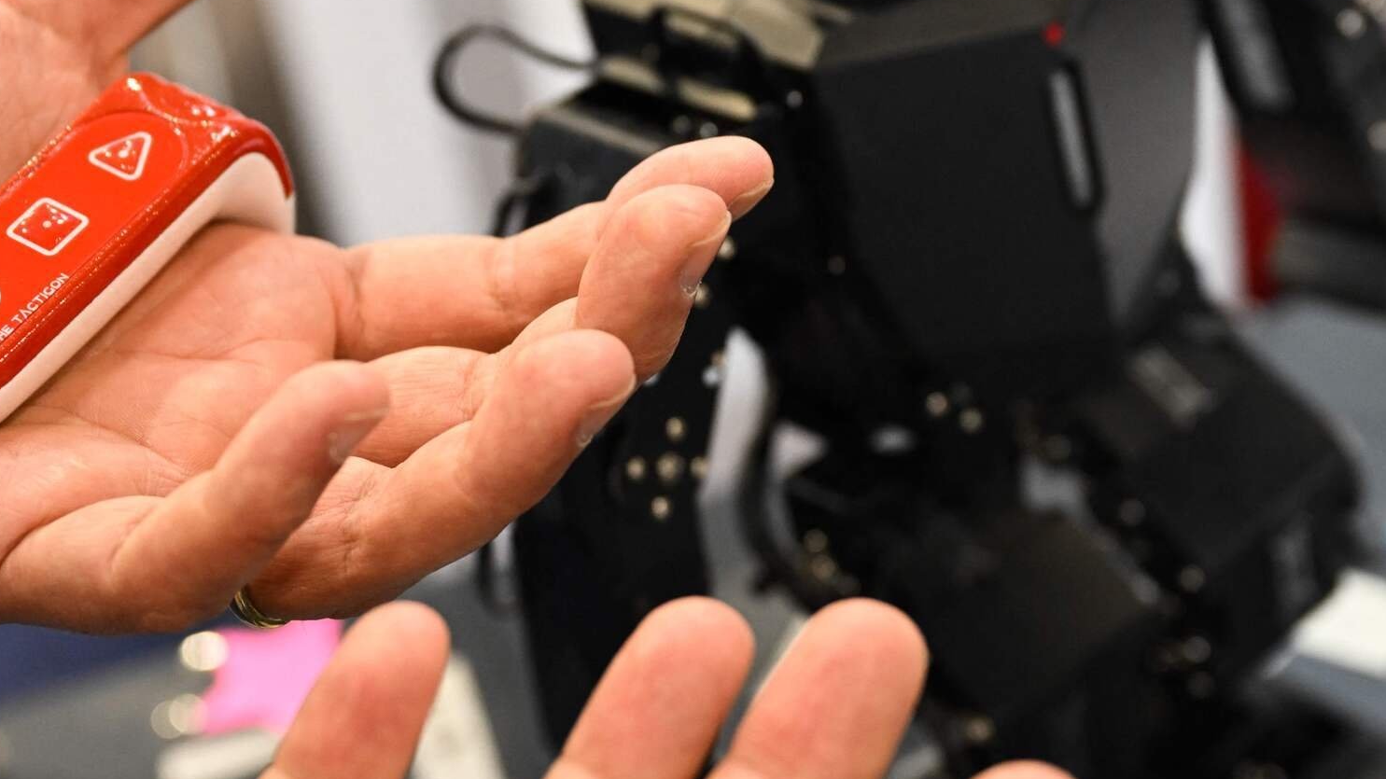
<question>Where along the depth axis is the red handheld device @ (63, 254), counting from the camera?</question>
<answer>Around 48.8 cm.</answer>
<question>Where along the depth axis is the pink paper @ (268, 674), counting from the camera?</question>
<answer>Around 82.8 cm.</answer>
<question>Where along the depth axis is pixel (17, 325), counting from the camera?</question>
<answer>Around 47.8 cm.</answer>
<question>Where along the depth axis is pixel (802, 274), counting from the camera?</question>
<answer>Around 57.4 cm.</answer>
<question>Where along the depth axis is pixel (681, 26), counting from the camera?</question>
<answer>Around 56.6 cm.</answer>
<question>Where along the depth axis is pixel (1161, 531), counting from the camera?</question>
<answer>Around 66.5 cm.</answer>
